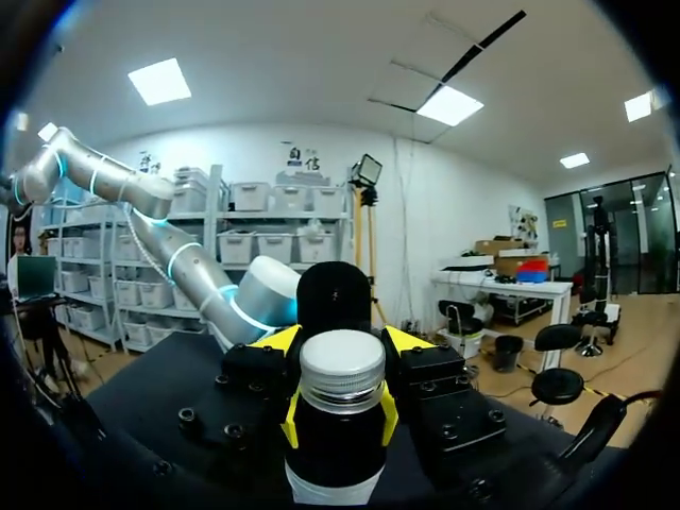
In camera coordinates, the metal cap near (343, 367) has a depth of 0.3 ft.
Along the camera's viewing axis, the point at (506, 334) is 6.5 ft out.
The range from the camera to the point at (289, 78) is 4.9 ft.
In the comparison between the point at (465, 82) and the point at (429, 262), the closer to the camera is the point at (465, 82).
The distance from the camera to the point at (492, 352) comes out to 5.4 ft.
